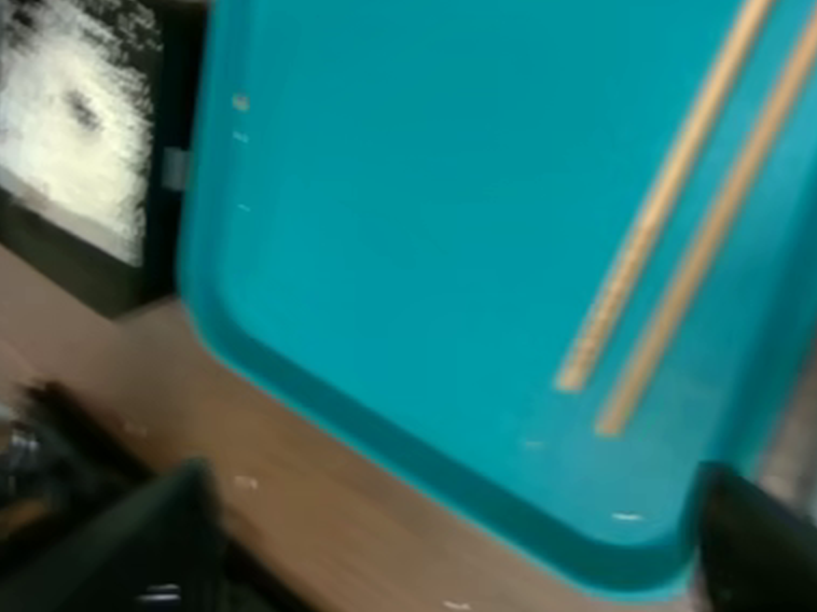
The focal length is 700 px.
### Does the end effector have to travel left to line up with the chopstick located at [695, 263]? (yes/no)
No.

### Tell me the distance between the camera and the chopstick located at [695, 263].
About 0.246 m.

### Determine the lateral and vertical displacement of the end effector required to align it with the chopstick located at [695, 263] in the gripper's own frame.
Right: 0.085 m; down: 0.038 m.

